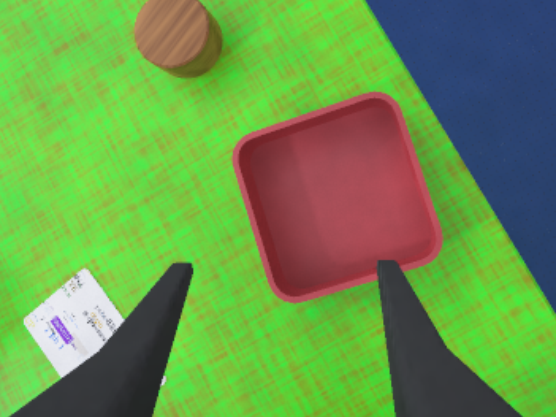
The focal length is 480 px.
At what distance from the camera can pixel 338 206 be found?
0.273 m

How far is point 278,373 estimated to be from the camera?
11.20 inches

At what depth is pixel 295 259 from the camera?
27.8 centimetres

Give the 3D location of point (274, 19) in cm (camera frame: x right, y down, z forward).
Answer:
(-0.2, -11.4, 28.2)

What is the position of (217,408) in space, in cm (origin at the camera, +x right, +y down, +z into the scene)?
(-3.4, 11.7, 29.2)

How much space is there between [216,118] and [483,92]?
78.8 centimetres

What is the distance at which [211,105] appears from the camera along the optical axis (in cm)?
29.1

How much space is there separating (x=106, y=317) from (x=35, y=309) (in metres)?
0.048

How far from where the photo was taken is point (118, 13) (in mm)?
304

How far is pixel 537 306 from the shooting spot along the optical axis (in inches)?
9.96

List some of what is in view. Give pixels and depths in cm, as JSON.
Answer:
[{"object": "cylinder", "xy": [178, 34], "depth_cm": 26.8}, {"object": "card", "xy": [75, 322], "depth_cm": 31.0}, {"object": "tray", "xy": [336, 197], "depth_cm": 27.3}]

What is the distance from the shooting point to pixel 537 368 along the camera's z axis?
253 mm

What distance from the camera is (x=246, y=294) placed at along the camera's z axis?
288mm
